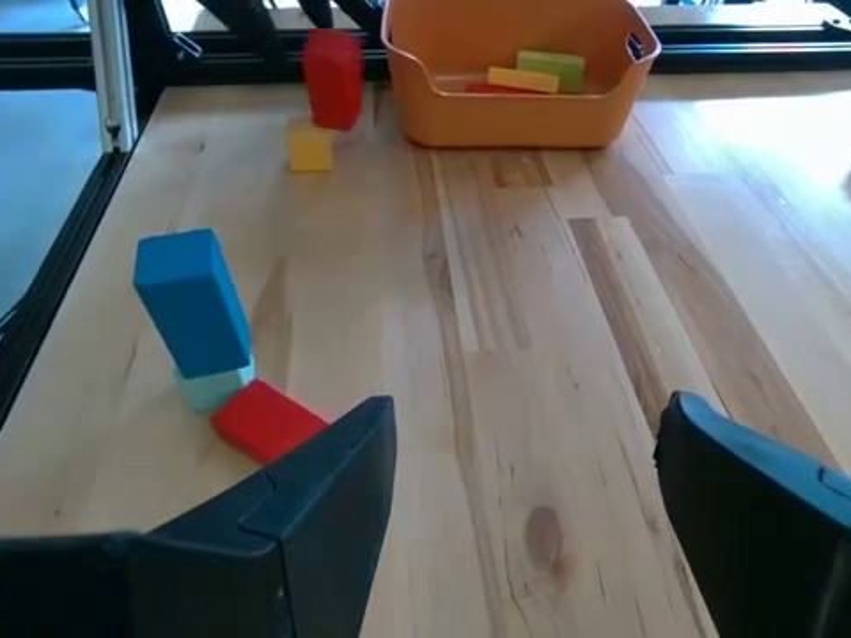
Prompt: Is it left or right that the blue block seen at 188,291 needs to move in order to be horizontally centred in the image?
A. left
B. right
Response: B.

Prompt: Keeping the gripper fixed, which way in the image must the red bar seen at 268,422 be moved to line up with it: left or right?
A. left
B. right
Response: B.

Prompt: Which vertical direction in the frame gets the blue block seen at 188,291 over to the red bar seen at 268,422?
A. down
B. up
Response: A.

